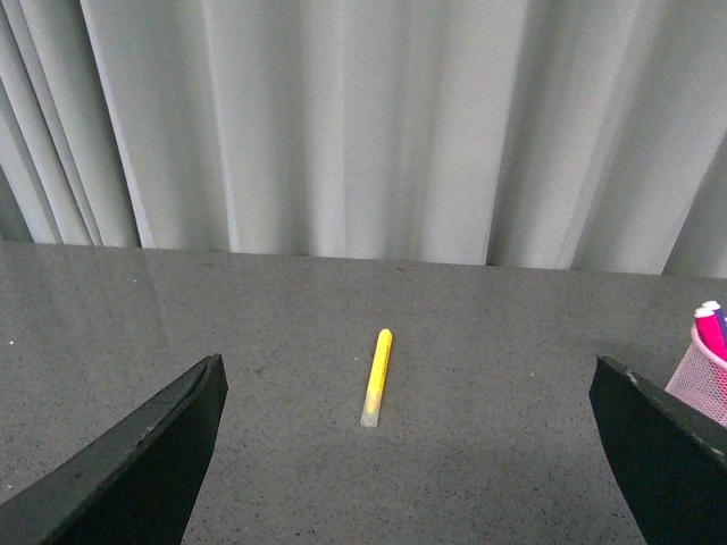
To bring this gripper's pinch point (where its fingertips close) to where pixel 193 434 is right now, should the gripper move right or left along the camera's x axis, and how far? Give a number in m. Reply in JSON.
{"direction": "left", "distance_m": 0.041}

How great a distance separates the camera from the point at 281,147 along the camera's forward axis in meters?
0.618

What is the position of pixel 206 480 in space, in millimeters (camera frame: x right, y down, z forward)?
(-127, 163, 364)

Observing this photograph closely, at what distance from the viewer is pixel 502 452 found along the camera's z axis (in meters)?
0.398

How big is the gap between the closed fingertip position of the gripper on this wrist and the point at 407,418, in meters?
0.345

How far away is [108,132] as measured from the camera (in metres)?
0.605

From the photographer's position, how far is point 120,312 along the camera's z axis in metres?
0.554

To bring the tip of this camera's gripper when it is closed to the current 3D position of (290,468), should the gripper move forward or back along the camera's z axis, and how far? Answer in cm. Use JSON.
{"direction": "forward", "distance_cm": 27.5}

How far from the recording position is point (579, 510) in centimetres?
35.4

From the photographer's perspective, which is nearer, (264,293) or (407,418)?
(407,418)

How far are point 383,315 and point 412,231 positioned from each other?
0.174m

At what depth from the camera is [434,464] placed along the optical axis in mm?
385

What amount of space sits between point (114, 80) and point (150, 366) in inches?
13.72

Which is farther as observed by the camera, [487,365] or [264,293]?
[264,293]

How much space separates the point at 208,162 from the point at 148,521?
63.3 cm

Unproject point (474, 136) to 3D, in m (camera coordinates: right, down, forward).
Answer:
(0.142, -0.181, 0.576)

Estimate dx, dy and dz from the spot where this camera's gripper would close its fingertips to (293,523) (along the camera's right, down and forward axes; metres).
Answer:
(-0.061, 0.162, 0.235)

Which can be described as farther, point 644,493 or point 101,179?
point 101,179

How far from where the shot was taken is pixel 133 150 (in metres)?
0.597

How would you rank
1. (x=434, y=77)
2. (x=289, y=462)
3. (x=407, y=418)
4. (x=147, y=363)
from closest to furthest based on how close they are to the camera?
(x=289, y=462), (x=407, y=418), (x=147, y=363), (x=434, y=77)

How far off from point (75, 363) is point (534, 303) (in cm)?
55.0

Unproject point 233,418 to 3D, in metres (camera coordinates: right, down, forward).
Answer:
(-0.121, 0.130, 0.420)

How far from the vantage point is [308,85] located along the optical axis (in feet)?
1.859

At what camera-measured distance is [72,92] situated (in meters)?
0.560

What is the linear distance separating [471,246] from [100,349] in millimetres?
496

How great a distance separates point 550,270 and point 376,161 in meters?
0.309

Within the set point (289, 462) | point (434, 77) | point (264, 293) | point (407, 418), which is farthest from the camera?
point (264, 293)
